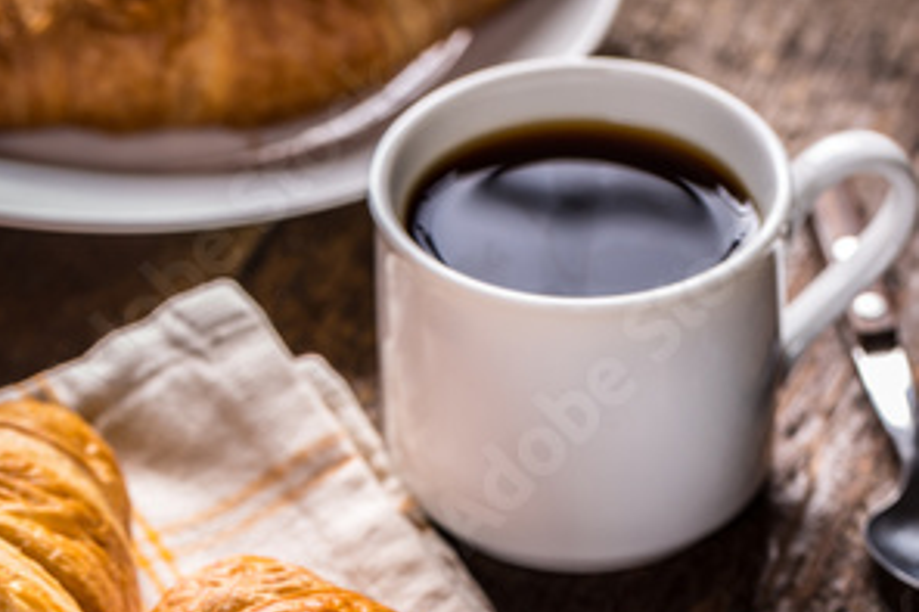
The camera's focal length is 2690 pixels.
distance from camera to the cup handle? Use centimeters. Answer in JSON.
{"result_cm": 54.5}
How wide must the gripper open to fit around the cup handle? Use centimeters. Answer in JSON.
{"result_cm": 2.4}
